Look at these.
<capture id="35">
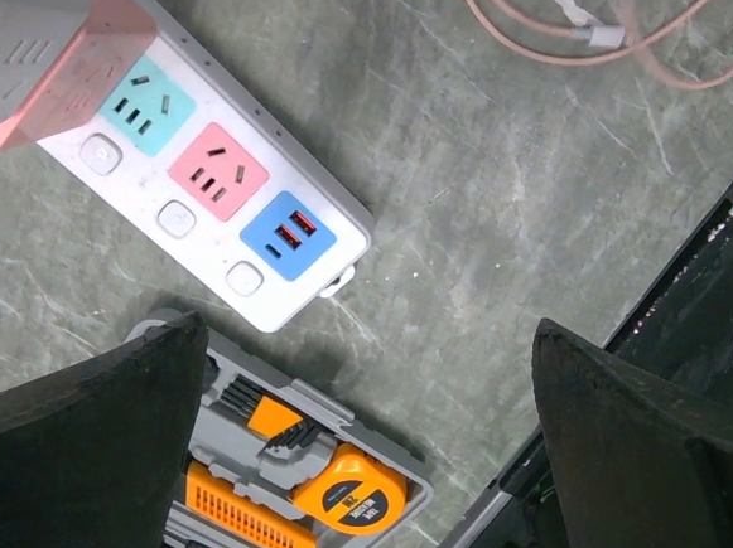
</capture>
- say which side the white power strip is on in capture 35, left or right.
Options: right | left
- left
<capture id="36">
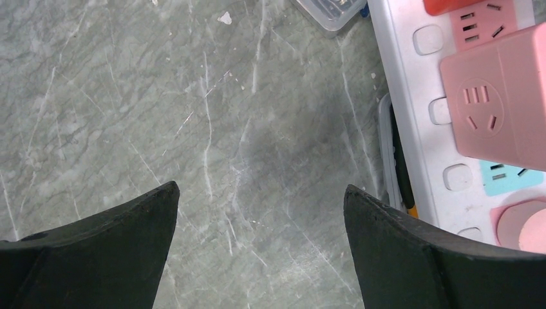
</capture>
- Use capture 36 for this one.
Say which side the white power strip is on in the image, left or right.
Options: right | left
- right
